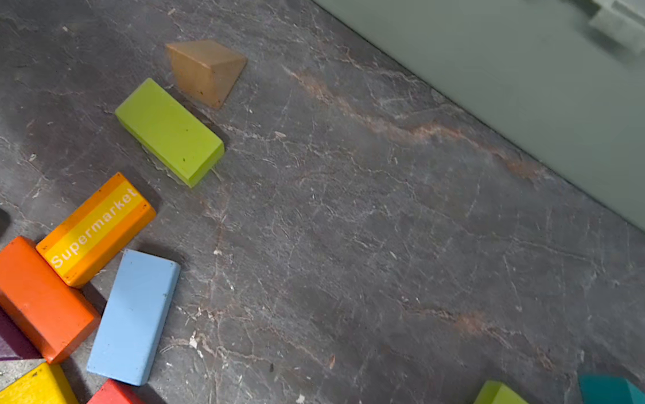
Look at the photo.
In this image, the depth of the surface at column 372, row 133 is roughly 0.256 m.
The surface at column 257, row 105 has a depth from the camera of 0.248 m.
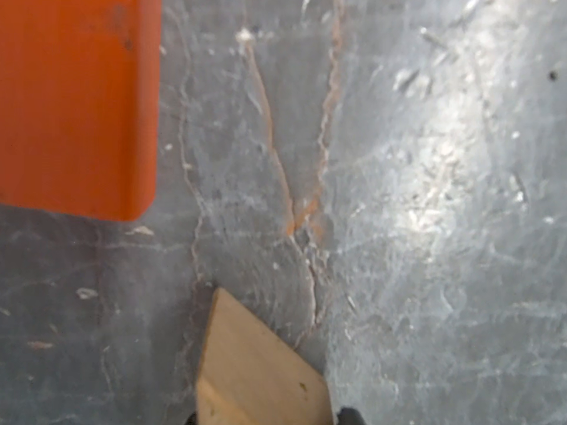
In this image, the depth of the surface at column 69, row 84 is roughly 0.064 m.
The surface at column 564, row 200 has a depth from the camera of 0.089 m.
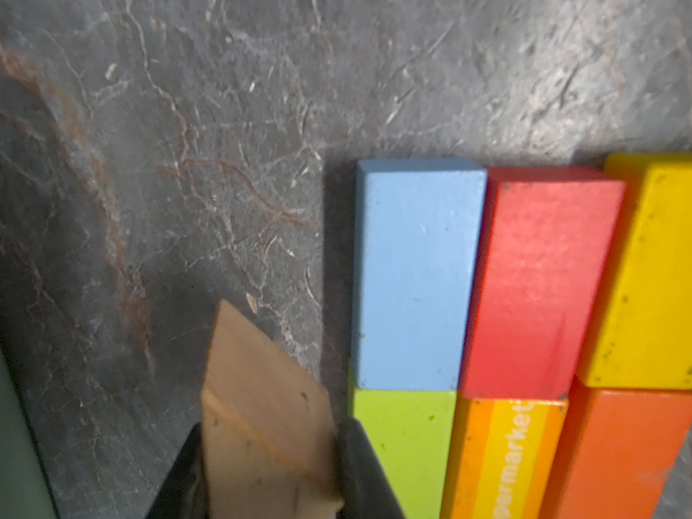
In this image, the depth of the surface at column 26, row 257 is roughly 0.107 m.
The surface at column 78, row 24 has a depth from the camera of 0.085 m.
